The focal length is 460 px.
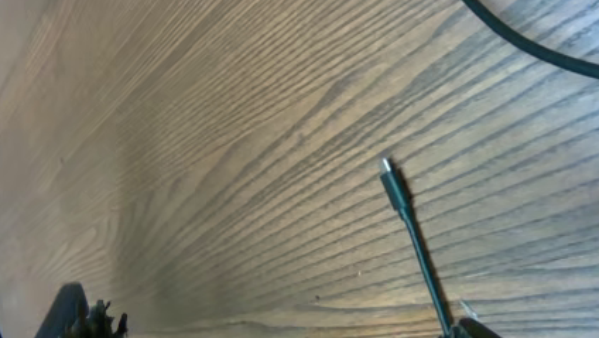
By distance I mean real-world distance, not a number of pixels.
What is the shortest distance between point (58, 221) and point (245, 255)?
1.155ft

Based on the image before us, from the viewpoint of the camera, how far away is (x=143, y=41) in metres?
0.389

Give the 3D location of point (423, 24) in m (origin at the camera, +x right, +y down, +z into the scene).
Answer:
(0.060, -0.070, 0.224)

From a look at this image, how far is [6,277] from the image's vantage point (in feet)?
2.505

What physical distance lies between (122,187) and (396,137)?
0.306m

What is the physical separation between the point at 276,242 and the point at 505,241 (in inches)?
5.89

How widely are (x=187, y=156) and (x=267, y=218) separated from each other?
97mm

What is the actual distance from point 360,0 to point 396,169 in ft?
0.300

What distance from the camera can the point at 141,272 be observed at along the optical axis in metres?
0.441

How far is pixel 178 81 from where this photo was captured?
1.193 feet

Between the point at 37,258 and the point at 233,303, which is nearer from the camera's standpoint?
the point at 233,303

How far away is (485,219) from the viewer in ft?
0.709

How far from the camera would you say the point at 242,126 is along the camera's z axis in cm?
32.0

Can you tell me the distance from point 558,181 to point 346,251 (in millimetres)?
121

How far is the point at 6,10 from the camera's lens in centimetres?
50.8

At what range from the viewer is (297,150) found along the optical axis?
28.8 cm

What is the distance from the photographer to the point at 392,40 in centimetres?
23.6

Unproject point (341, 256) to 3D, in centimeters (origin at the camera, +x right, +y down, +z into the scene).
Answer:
(2.5, 5.3, 27.6)

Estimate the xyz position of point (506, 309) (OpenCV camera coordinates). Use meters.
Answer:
(0.097, 0.065, 0.214)

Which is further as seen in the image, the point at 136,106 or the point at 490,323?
the point at 136,106

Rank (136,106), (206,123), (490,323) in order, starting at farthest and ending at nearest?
(136,106)
(206,123)
(490,323)

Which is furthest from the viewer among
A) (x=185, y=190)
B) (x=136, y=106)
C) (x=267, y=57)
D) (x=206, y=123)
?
(x=136, y=106)

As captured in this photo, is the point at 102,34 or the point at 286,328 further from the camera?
the point at 102,34
